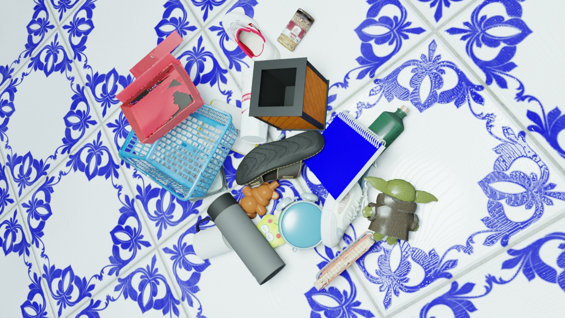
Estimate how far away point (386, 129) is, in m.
0.951
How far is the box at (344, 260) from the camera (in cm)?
97.8
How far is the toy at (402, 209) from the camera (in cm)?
93.6
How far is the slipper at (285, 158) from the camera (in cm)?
107.7
